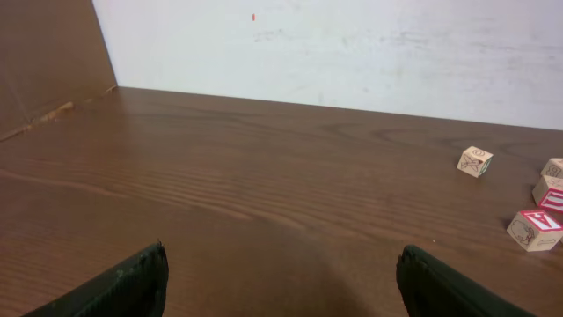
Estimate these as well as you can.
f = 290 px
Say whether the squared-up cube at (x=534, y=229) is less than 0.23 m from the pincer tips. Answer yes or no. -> No.
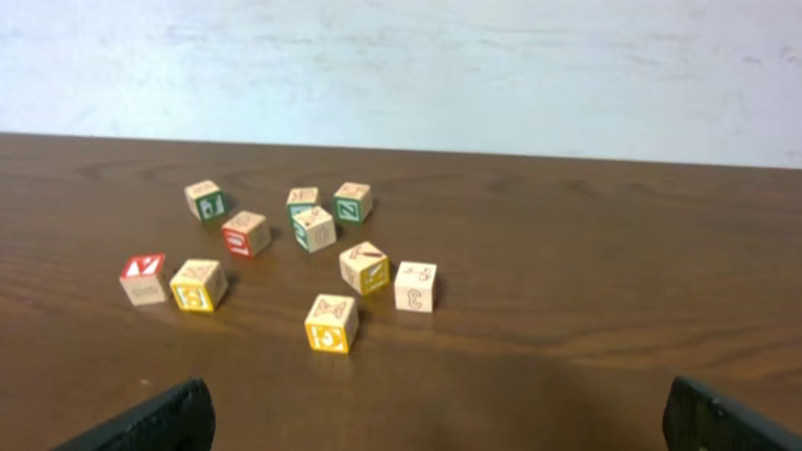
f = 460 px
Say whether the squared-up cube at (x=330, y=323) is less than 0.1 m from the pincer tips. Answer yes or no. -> No.
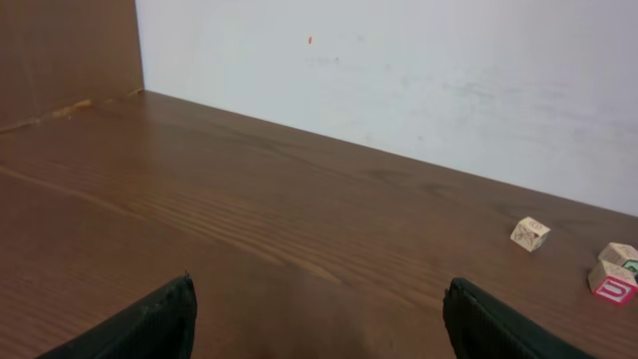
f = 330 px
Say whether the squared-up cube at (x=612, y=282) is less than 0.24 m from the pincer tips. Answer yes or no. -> No.
